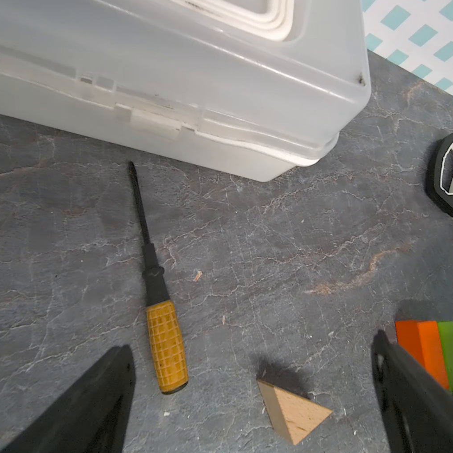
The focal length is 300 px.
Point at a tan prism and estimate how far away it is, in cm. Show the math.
Position in the image: (293, 409)
Edges: (277, 432), (295, 394)
Span in pixels = sqrt((295 - 277)^2 + (432 - 394)^2) = 42 px
Physical span ≈ 3.1 cm
Distance from the camera = focal length * physical span / span in pixels = 300 * 3.1 / 42 = 22.1 cm
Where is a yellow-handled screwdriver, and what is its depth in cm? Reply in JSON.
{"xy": [166, 345], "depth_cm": 20.3}
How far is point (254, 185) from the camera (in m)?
0.293
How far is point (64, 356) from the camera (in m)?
0.193
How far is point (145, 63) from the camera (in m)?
0.159
